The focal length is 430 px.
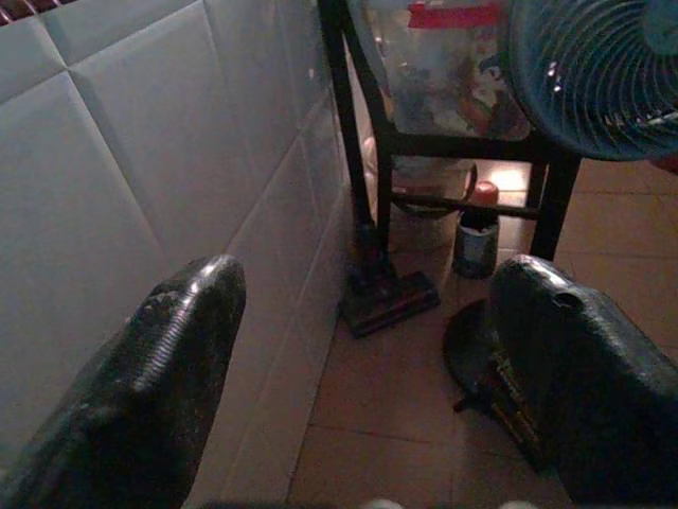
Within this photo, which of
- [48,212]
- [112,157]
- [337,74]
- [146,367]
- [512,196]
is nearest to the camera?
[146,367]

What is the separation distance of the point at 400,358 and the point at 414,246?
28.8 cm

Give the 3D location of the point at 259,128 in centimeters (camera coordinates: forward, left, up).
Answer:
(52.0, 9.9, 15.1)

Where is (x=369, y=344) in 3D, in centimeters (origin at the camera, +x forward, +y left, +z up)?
(89.6, -5.6, -18.4)

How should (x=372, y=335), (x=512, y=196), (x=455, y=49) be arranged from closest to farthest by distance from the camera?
(x=455, y=49), (x=372, y=335), (x=512, y=196)

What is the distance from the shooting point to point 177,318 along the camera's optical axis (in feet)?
0.228

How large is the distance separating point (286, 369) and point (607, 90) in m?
0.541

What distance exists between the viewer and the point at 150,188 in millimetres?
351

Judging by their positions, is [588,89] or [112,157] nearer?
[112,157]

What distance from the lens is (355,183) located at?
843 millimetres

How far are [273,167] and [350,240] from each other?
40.4 cm

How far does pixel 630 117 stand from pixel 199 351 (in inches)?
17.87

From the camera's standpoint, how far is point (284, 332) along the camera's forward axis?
64.7 centimetres

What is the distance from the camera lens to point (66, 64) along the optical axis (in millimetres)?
272

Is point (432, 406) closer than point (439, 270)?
Yes

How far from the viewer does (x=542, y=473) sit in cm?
70.7

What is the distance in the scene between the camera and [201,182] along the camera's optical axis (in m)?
0.418

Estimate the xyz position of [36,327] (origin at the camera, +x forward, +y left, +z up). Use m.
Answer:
(0.266, 0.188, -0.045)

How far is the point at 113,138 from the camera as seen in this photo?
1.024 feet

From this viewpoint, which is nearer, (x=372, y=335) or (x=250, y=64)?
(x=250, y=64)

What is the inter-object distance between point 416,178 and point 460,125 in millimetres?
184

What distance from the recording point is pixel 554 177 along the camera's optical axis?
1.902 ft

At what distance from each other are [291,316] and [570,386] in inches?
24.33
